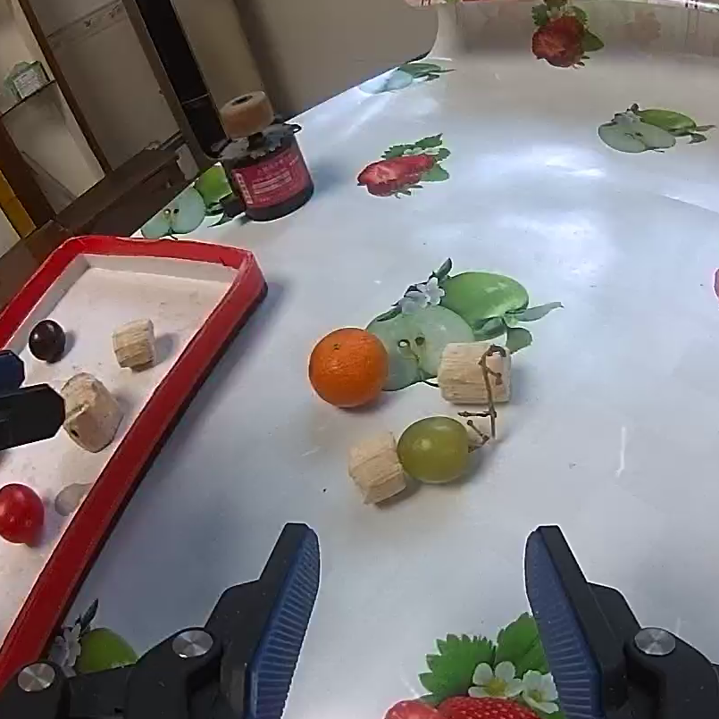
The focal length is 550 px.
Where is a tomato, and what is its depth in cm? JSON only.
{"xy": [16, 513], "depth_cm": 22.3}
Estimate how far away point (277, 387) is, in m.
0.273
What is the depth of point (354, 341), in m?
0.239
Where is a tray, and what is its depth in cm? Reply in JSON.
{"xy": [190, 355], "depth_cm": 26.1}
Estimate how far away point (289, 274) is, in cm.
33.3
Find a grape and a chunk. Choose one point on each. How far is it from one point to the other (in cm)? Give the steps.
Grape: pixel (433, 448), depth ≈ 20.5 cm
Chunk: pixel (378, 468), depth ≈ 20.6 cm
Offset in the image plane ≈ 2.2 cm
Depth offset = 20.6 - 20.5 = 0.1 cm
Straight-line distance = √(offset in the image plane² + depth offset²) = √(2.2² + 0.1²) = 2.2 cm
